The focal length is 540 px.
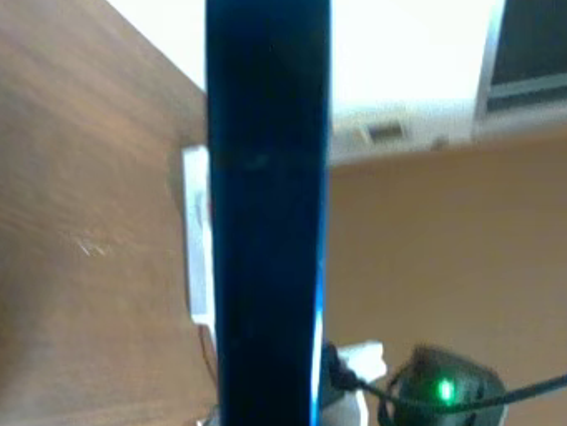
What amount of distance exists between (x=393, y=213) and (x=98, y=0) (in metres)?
0.652

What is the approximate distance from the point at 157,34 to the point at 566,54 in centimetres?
54.6

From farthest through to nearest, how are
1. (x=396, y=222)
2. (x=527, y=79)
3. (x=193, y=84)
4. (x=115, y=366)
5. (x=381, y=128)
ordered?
(x=396, y=222) > (x=381, y=128) > (x=527, y=79) > (x=193, y=84) > (x=115, y=366)

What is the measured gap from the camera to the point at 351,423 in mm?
345

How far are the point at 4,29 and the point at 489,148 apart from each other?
2.719ft

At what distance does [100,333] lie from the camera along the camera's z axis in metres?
0.441

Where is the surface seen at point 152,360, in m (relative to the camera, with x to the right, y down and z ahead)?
(-0.127, 0.142, 0.510)

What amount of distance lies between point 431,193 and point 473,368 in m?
0.653

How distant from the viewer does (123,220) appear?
49.7 cm

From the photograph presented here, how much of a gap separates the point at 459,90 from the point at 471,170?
206 mm

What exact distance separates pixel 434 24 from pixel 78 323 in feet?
1.706

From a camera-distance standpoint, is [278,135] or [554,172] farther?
[554,172]

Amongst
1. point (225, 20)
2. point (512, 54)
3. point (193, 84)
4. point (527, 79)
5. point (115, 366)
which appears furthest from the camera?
point (527, 79)

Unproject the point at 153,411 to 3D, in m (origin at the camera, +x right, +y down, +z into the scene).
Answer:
(-0.123, 0.189, 0.500)

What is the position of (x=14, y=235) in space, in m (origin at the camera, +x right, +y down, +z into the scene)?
(-0.186, 0.016, 0.367)

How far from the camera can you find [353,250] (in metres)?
1.010

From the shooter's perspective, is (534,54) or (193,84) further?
(534,54)

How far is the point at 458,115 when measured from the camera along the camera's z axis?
902mm

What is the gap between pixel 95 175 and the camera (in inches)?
18.43

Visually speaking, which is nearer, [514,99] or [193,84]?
[193,84]

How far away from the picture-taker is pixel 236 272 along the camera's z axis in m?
0.055

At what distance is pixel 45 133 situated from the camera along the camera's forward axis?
412 millimetres

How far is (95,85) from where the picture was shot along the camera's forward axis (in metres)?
0.485
